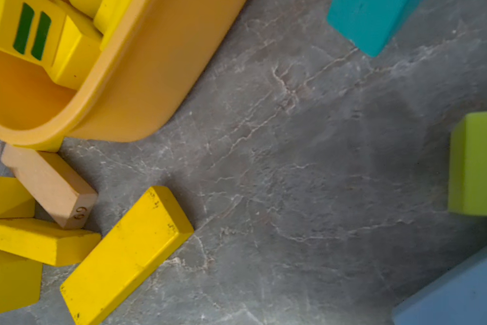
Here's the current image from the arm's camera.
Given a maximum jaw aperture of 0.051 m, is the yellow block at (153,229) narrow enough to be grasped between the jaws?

yes

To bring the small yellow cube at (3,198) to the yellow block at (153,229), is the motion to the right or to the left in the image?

right

